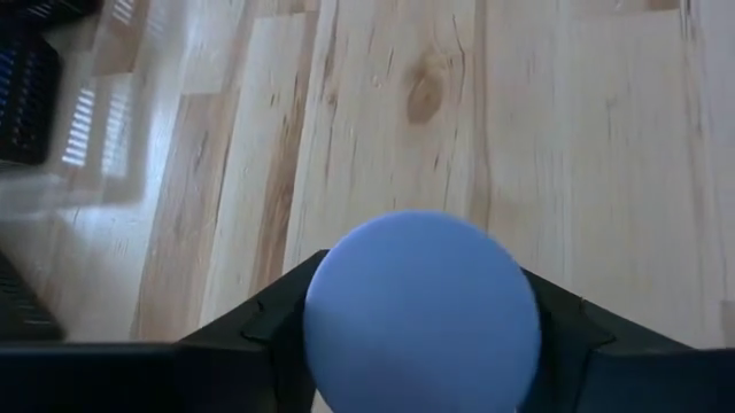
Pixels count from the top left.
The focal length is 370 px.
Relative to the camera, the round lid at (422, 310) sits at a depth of 68 mm.
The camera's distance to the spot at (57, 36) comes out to 280 mm.
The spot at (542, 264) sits 157 mm from the camera.
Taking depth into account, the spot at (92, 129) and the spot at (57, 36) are 98 mm apart.
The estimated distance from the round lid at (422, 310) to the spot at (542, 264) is 110 mm.
